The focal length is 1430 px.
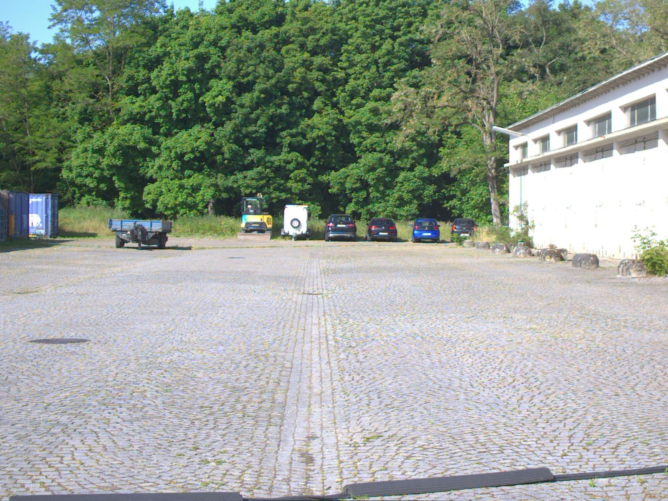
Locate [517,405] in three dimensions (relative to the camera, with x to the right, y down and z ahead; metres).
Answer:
(1.47, 1.22, 11.40)

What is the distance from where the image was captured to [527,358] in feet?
49.2

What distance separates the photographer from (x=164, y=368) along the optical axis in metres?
13.9

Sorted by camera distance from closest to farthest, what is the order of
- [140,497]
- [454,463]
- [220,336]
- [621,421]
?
[140,497] → [454,463] → [621,421] → [220,336]

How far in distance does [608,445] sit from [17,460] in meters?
3.78

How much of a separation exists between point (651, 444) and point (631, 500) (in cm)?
160

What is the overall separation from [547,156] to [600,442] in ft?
177

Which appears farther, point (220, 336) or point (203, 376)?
point (220, 336)

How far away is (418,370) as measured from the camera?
14.2 m

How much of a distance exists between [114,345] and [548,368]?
5156mm

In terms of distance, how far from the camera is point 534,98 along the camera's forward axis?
254ft

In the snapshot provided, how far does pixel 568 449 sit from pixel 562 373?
4.47 m

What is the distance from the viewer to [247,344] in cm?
1689

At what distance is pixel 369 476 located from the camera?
8591 millimetres

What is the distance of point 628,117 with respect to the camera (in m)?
45.0

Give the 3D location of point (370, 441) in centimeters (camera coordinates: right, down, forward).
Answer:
(25, 131, 987)

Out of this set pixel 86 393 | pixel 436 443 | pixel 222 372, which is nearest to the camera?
pixel 436 443

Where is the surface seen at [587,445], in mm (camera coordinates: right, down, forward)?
(1674, 1277, 9436)

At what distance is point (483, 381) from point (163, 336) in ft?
18.8

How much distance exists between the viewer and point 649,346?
52.4ft

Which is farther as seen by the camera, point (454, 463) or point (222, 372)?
point (222, 372)

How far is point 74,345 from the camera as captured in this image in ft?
54.0

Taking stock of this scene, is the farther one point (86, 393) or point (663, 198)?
point (663, 198)
